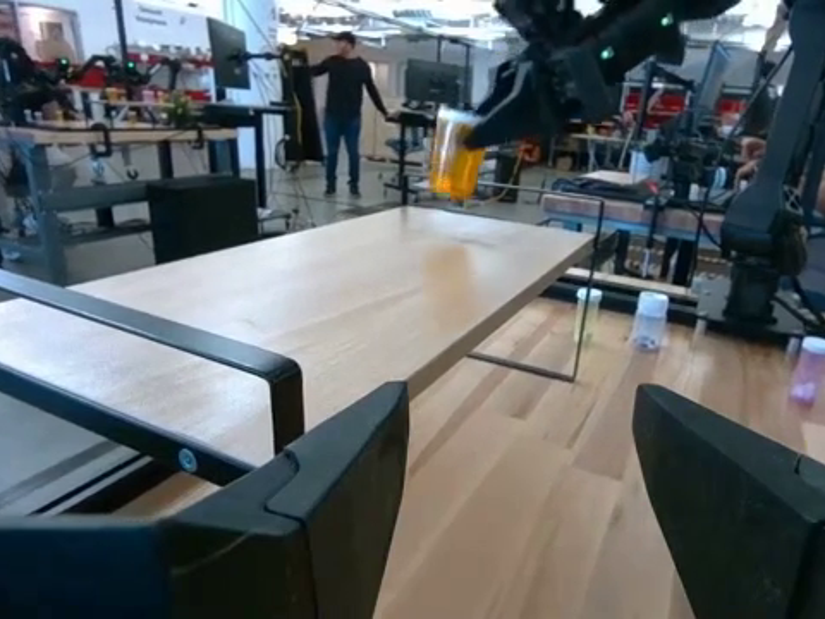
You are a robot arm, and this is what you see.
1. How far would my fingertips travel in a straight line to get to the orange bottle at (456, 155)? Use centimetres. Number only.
39.2
